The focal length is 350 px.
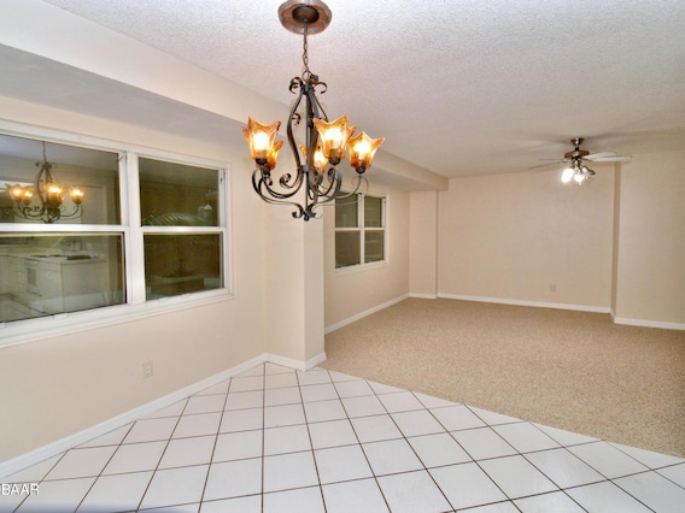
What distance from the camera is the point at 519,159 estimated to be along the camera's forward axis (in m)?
5.06

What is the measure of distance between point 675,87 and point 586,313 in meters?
4.11

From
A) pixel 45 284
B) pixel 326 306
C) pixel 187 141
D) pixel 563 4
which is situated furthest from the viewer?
pixel 326 306

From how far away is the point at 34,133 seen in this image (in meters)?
2.01

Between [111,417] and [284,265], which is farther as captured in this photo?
[284,265]

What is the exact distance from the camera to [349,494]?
1.83m

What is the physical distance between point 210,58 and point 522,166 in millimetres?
5089

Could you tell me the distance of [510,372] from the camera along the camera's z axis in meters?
3.43

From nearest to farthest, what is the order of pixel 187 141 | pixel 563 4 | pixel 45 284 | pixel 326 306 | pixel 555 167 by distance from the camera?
pixel 563 4 < pixel 45 284 < pixel 187 141 < pixel 326 306 < pixel 555 167

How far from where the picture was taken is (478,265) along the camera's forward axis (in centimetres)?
673

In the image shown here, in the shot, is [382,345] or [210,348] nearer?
[210,348]

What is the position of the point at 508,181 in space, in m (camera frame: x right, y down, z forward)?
(2.98, -1.36, 6.37)

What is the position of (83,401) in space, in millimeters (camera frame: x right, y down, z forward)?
(-1714, 961, 2217)

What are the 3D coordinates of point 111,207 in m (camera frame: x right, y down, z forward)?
(-1.67, -0.35, 2.43)

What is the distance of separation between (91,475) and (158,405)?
0.73 m

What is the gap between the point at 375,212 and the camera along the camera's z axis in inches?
242

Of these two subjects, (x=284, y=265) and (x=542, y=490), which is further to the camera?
(x=284, y=265)

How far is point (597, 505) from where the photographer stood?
5.89 ft

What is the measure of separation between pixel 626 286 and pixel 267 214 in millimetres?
5171

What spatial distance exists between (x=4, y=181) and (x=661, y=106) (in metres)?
4.85

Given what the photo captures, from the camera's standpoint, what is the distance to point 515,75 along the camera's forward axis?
2389 millimetres

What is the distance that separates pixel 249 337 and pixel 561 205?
5547mm

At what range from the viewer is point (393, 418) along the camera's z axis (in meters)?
2.58
